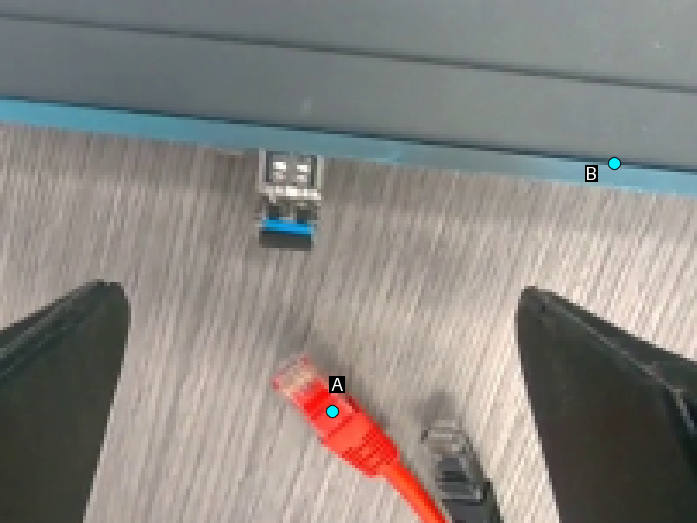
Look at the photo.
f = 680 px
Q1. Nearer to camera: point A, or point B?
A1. Point B

